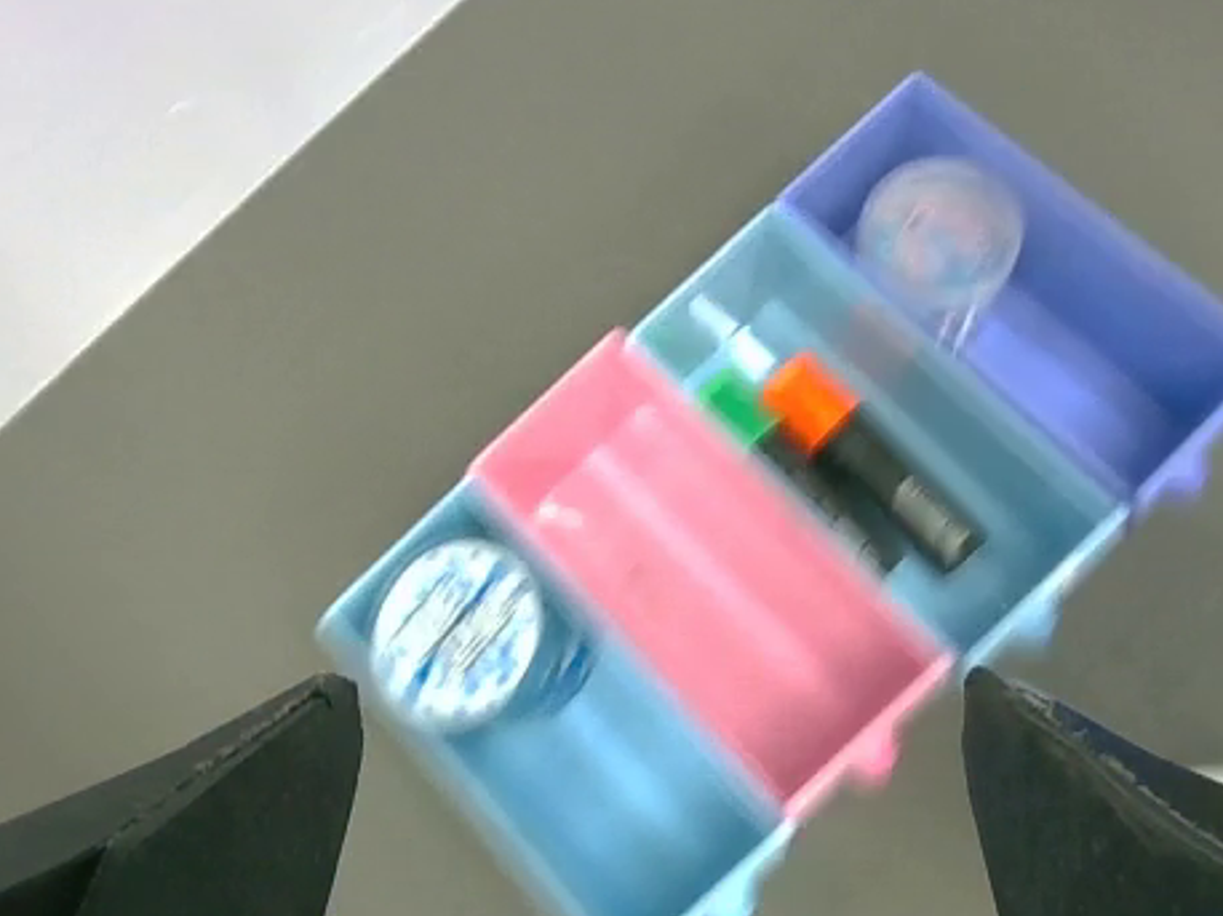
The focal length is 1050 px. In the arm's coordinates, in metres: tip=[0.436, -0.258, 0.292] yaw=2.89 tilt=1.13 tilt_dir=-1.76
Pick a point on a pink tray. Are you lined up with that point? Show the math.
Pink tray: at (746, 607)
Where the gripper would land if lowered vertically: (752, 776)
Offset right in the image ~ -0.006 m
Offset up in the image ~ 0.071 m
Image right, in the arm's axes = (cos(yaw), sin(yaw)) = (cos(2.89), sin(2.89)) = (-0.969, 0.249)
Image up, in the arm's axes = (-sin(yaw), cos(yaw)) = (-0.249, -0.969)
Move = offset right * image right + offset up * image up = -0.006 * (-0.969, 0.249) + 0.071 * (-0.249, -0.969) = (-0.012, -0.070) m
Goal = tip + move = (0.436, -0.258) + (-0.012, -0.070) = (0.424, -0.328) m
Length of the move = sqrt((-0.012)**2 + (-0.070)**2) = 0.071 m
Lined up (within 0.02 m)? 0.071 >= 0.02, so no
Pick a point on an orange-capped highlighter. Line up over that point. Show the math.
Orange-capped highlighter: at (823, 420)
Where the gripper would land if lowered vertically: (752, 776)
Offset right in the image ~ 0.029 m
Offset up in the image ~ 0.141 m
Image right, in the arm's axes = (cos(yaw), sin(yaw)) = (cos(2.89), sin(2.89)) = (-0.969, 0.249)
Image up, in the arm's axes = (-sin(yaw), cos(yaw)) = (-0.249, -0.969)
Move = offset right * image right + offset up * image up = 0.029 * (-0.969, 0.249) + 0.141 * (-0.249, -0.969) = (-0.063, -0.129) m
Goal = tip + move = (0.436, -0.258) + (-0.063, -0.129) = (0.373, -0.387) m
Length of the move = sqrt((-0.063)**2 + (-0.129)**2) = 0.144 m
Lined up before the move (within 0.02 m)? 0.144 >= 0.02, so no
